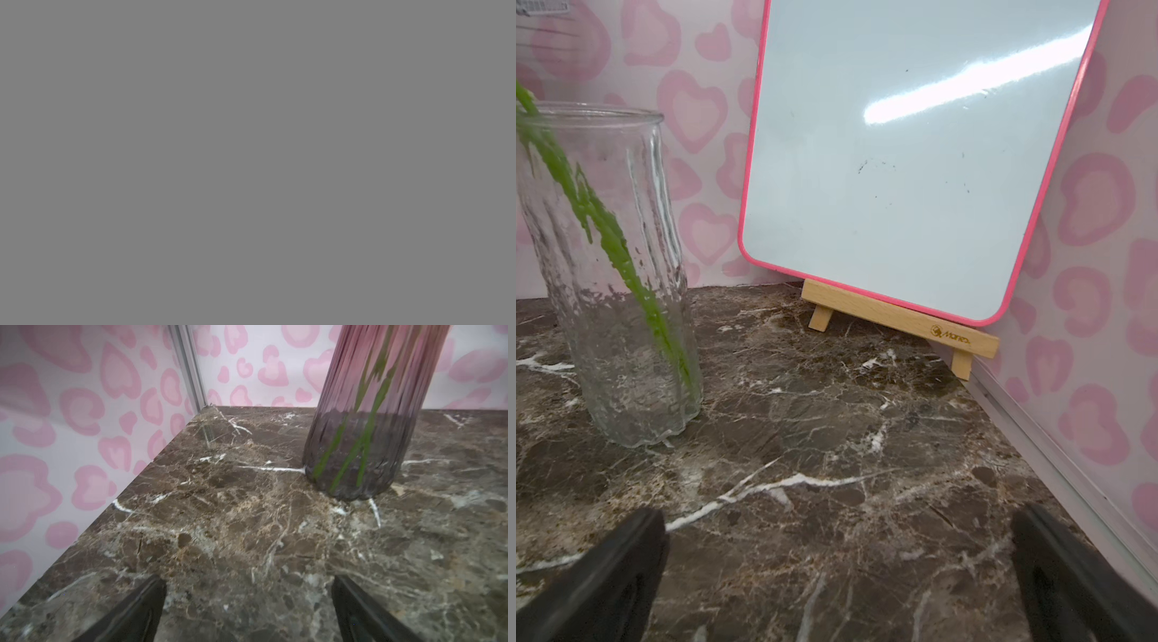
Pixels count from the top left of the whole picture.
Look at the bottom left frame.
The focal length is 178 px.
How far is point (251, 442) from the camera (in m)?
0.313
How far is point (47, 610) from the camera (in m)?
0.160
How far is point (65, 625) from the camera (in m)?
0.151
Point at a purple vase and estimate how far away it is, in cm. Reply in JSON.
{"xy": [363, 429], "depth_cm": 15.4}
